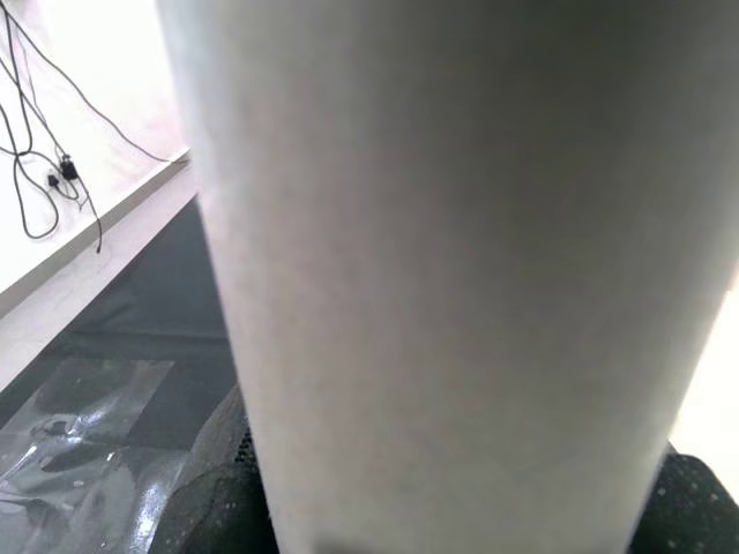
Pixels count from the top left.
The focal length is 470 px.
Please estimate how far the leg @ (450, 266) lies from the point at (592, 58).
Answer:
24 mm
Please estimate how far the point at (605, 468) lies from the point at (381, 492).
Answer:
29 mm
Please estimate how far the point at (655, 367) lies from the point at (184, 96).
Answer:
64 mm
Please estimate how far the point at (613, 106) lies from the point at (656, 412).
Answer:
39 mm
Please tell me the depth of the leg @ (450, 266) as seen from the camera.
Answer:
50 mm
Depth reading at the point at (656, 412)?
Answer:
61 mm
Distance from camera to the point at (592, 58): does it exceed 20 mm? Reply YES or NO.
Answer:
YES
Estimate how far from the lens the point at (605, 468) is.
Answer:
61 mm
